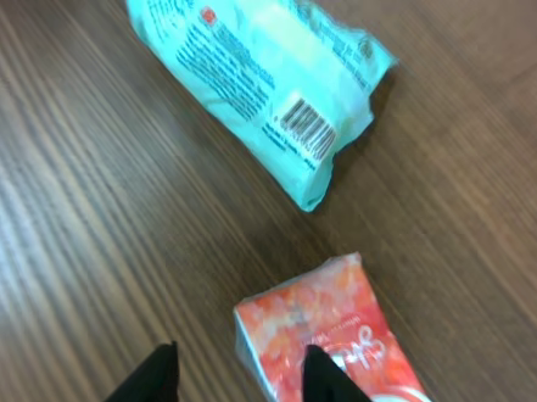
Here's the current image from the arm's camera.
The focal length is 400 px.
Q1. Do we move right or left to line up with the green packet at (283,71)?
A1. Right, I think.

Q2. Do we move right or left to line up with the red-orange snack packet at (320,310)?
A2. Right, I think.

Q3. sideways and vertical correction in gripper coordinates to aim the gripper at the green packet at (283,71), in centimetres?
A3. Move the gripper 1.6 centimetres right and 5.9 centimetres up.

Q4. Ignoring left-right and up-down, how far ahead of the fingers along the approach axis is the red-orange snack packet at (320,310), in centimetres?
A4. 4.4 centimetres ahead.

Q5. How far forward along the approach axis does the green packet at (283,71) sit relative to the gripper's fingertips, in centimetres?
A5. It's 9.4 centimetres.

